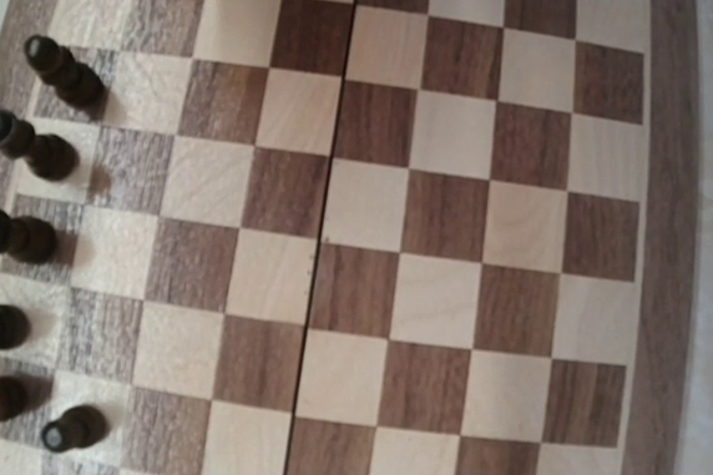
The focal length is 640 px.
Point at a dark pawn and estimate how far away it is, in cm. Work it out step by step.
Position in the image: (76, 84)
Endpoints: (49, 84), (74, 58)
Apparent span = sqrt((74 - 49)^2 + (84 - 58)^2) = 36 px
Physical span ≈ 1.3 cm
Distance = focal length * physical span / apparent span = 640 * 1.3 / 36 = 23.1 cm
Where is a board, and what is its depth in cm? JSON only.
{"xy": [373, 217], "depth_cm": 22.6}
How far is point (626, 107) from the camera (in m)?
0.23
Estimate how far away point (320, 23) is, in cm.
24.0
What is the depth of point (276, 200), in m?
0.23
